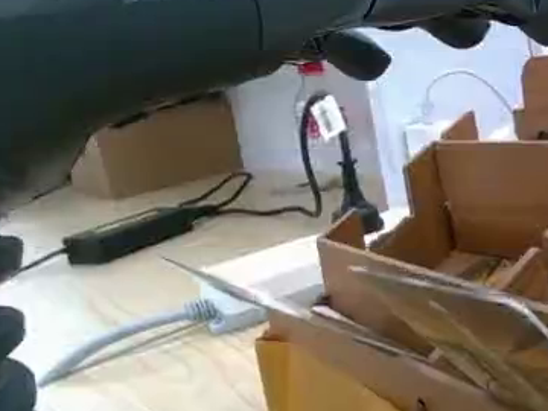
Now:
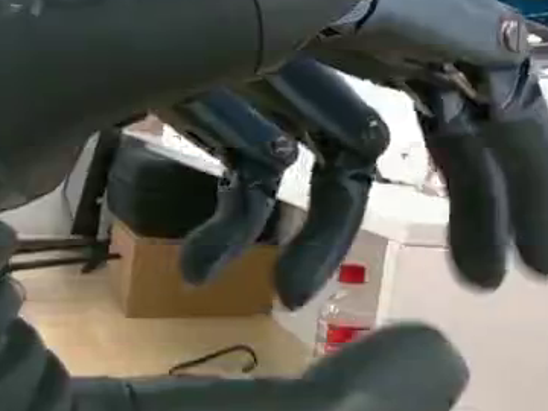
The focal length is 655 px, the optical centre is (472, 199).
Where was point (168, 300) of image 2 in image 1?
[147, 177]
